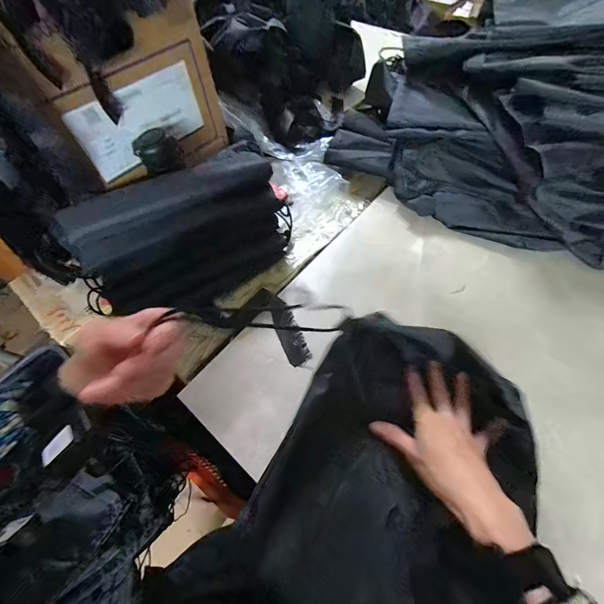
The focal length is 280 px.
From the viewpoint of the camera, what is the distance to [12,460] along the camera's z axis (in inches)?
8.93

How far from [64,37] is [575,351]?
0.752 meters

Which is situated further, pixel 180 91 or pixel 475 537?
pixel 180 91

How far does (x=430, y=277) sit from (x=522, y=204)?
18.2 cm

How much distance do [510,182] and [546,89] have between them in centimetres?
13.0

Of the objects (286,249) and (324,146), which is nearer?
(286,249)

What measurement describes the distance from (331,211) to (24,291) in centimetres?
84.5

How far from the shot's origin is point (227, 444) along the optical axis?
33.8 centimetres

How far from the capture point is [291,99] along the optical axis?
67.7 centimetres

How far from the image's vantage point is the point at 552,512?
300mm

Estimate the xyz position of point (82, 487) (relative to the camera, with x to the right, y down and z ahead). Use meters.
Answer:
(-0.472, 0.400, 0.612)

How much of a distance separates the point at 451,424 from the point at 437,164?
42.1 cm

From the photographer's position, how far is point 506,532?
22.0 cm

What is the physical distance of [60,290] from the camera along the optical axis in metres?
0.817

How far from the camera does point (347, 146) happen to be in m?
0.570

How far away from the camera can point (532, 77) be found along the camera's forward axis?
42.0 cm

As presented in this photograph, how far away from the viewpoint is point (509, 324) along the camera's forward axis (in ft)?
1.380

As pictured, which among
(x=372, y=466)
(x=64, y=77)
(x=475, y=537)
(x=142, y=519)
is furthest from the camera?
(x=142, y=519)

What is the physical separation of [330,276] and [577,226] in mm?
374

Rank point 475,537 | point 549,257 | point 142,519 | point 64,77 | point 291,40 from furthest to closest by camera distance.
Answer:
point 291,40, point 142,519, point 549,257, point 64,77, point 475,537

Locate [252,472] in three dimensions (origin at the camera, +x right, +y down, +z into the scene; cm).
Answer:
(-5.8, 19.9, 33.1)

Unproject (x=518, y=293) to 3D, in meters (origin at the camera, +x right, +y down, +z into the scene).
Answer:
(0.336, -0.013, 0.439)

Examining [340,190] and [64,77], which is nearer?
[64,77]
